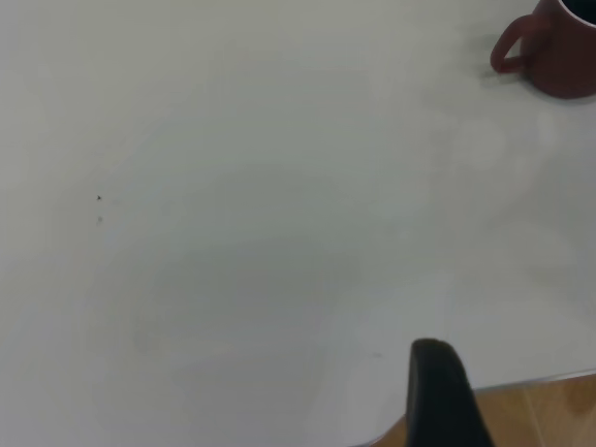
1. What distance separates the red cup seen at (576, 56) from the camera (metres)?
Approximately 0.514 m
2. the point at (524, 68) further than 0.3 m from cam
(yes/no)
Yes
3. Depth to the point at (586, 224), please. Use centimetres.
Approximately 51.2 cm
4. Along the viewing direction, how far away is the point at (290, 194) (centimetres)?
Approximately 53.0 cm
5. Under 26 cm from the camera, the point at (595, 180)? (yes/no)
No
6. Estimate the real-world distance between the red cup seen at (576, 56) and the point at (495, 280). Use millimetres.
Approximately 194 mm
